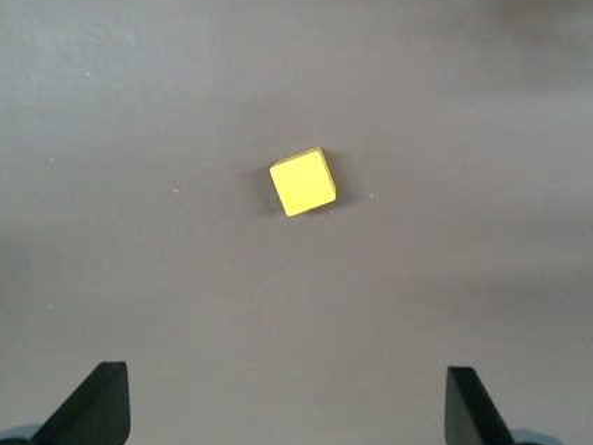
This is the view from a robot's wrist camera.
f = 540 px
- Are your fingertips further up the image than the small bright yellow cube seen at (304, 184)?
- No
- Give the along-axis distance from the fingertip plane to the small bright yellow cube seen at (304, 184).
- About 0.337 m
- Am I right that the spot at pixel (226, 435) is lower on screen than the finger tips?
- Yes
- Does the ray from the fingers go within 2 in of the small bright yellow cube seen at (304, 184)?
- Yes
